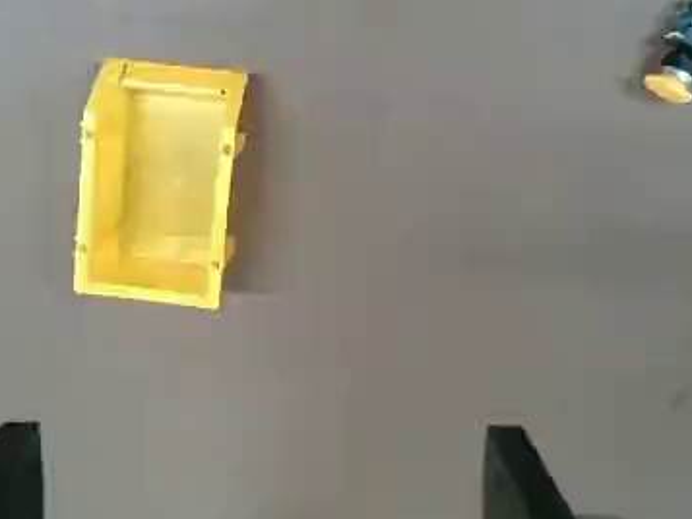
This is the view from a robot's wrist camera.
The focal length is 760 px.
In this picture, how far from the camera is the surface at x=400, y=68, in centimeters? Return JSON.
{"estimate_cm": 60.0}
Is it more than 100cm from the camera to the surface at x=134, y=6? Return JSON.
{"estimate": false}
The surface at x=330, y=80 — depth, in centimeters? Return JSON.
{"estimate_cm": 60.1}
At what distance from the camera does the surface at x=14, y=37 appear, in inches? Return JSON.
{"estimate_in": 23.1}
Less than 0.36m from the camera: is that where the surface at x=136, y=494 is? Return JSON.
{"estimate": false}
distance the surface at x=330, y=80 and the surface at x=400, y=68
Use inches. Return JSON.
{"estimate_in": 2.2}
